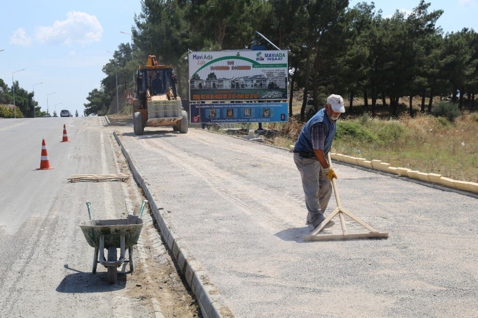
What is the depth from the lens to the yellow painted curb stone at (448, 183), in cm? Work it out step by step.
Opposite edges: (439, 181), (455, 186)
Real span parallel to the image plane ~ 31.5 cm
Apparent span = sqrt((455 - 439)**2 + (186 - 181)**2) = 17 px
Focal length ~ 530 px
Distance from the camera = focal length * real span / apparent span = 530 * 31.5 / 17 = 982.1 cm
